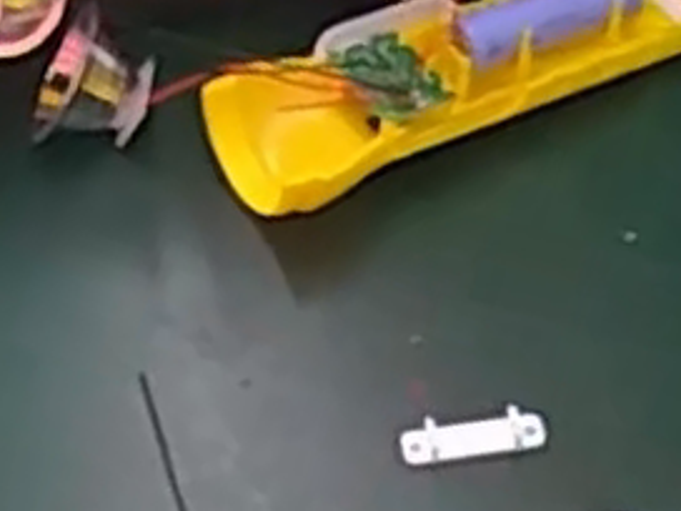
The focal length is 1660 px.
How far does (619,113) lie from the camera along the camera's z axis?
1.711 feet

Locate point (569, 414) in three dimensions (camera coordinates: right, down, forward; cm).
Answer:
(6.0, 4.2, 43.8)

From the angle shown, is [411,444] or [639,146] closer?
[411,444]

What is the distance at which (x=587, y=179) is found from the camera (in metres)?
0.501

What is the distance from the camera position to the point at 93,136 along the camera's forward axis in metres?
0.509

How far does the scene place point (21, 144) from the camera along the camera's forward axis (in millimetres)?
514

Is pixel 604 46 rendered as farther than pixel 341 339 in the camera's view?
Yes

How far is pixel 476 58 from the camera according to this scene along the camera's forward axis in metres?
0.498

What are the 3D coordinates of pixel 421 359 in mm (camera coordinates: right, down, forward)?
(22, 28, 451)

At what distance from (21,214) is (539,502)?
183 mm

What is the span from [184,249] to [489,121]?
9.9 cm

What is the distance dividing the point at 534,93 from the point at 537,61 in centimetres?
1.1

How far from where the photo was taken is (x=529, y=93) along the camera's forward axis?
19.75 inches

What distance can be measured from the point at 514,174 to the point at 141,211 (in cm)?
11.3

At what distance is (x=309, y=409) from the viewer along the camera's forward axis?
17.58 inches

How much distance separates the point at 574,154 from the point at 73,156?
0.154m

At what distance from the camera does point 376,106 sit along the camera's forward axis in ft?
1.607

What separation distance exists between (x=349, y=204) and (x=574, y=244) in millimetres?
67

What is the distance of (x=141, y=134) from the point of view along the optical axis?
507mm

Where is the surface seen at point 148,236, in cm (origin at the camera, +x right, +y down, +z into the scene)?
(-5.7, -0.6, 49.6)

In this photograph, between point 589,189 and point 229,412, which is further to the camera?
point 589,189
